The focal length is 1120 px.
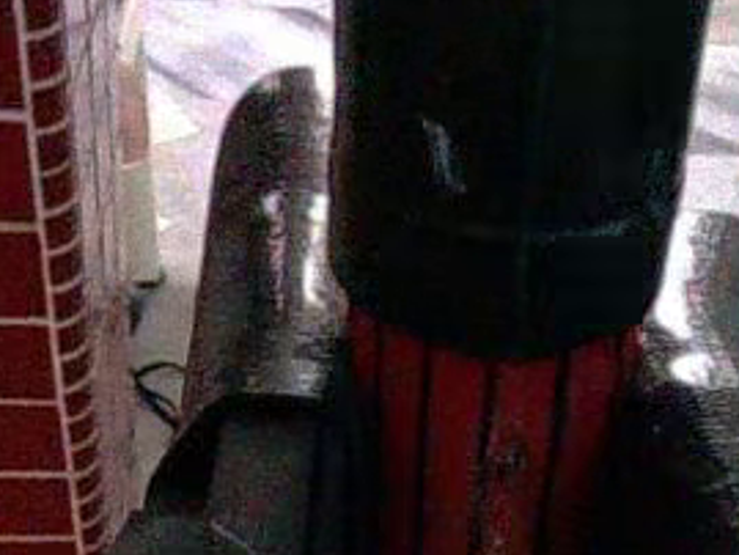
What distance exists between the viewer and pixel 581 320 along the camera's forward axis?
6.8cm

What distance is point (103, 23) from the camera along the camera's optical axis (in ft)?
1.62

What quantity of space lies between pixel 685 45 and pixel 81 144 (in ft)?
1.32

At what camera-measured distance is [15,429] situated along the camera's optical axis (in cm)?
50.4

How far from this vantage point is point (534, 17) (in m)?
0.06

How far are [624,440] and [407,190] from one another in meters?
0.02

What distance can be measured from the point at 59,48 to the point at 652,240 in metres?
0.36

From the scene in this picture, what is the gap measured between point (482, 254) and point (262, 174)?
31 mm

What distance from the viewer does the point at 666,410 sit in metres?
0.07

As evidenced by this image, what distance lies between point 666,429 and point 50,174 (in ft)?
1.25

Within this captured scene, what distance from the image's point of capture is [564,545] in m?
0.08

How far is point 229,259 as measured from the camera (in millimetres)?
85

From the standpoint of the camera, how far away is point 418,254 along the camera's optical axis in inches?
2.58

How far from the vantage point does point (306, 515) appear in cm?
6.4

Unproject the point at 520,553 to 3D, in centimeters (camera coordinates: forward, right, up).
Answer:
(7.8, 1.1, -1.9)

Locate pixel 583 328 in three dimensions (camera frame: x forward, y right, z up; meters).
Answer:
(0.068, 0.013, -0.003)

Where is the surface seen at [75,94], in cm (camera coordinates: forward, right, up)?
(42.7, -11.2, 7.0)
